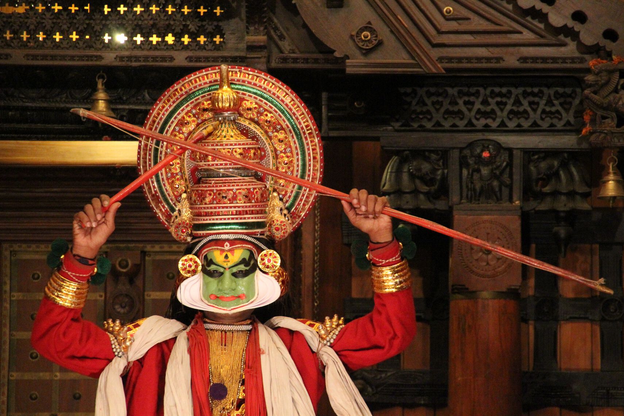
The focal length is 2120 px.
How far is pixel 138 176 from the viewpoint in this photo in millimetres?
9406

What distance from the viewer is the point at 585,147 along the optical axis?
8.98 metres

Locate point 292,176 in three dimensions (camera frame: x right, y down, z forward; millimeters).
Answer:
(-68, -112, 7508)

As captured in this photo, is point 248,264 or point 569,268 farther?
point 569,268

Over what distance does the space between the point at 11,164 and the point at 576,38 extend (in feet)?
8.58

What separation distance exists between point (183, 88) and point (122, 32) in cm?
152

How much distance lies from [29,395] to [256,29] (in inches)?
86.0

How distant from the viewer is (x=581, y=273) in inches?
390

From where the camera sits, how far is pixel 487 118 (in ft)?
29.8

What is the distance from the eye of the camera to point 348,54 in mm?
8773

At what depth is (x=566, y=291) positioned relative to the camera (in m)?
9.89

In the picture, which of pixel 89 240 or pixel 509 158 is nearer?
pixel 89 240

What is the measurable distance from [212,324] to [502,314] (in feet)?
5.07

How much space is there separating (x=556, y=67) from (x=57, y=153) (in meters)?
2.32

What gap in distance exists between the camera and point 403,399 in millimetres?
9805

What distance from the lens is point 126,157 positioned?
9.63m

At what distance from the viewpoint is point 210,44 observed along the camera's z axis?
365 inches

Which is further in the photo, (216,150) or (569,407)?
(569,407)

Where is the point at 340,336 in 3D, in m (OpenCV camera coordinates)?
(0.11, 0.48, 7.95)

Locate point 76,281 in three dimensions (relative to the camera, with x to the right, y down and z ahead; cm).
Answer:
(-83, 26, 745)

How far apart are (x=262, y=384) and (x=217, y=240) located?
1.79 ft
